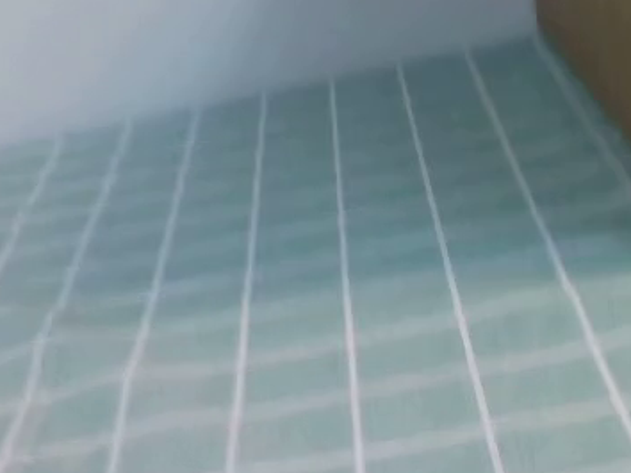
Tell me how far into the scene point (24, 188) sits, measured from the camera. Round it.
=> 68 cm
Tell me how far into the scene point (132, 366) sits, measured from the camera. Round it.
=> 47 cm
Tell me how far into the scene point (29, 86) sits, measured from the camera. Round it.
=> 74 cm
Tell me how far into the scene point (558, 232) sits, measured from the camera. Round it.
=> 49 cm
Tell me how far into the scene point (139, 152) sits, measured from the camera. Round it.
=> 69 cm
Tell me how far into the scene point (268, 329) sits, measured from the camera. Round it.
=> 47 cm
